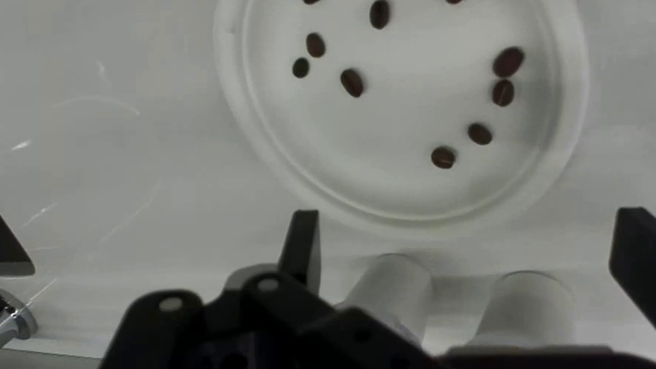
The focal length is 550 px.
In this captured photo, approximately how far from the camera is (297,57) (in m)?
0.232

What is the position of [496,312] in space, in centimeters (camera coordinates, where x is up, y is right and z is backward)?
(-5.4, 7.2, -22.9)

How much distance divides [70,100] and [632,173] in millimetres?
289

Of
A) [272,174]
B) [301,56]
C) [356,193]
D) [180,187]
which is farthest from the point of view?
[180,187]

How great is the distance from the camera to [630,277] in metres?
0.146

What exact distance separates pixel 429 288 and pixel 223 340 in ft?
0.547

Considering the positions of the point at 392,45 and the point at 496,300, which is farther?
the point at 496,300

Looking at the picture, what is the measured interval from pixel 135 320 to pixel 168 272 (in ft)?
0.894

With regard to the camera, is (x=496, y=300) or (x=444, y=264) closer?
(x=496, y=300)

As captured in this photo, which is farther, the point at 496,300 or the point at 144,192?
the point at 144,192

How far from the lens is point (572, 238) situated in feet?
0.741

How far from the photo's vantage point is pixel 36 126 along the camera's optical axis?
345 millimetres

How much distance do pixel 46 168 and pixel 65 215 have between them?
3.7cm

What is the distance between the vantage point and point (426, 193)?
0.237 metres

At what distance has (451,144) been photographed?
22.2 centimetres

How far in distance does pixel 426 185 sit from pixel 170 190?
159mm

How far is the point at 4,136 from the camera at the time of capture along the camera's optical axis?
1.202ft

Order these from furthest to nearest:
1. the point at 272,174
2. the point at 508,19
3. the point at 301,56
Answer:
the point at 272,174 > the point at 301,56 > the point at 508,19

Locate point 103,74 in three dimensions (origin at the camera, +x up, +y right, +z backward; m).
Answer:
(0.058, -0.118, -0.296)

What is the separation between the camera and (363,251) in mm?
280

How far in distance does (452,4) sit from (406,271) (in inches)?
4.99

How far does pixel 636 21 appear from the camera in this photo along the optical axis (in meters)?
0.171

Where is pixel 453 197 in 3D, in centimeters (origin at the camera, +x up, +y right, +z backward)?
(-0.5, 5.4, -23.2)
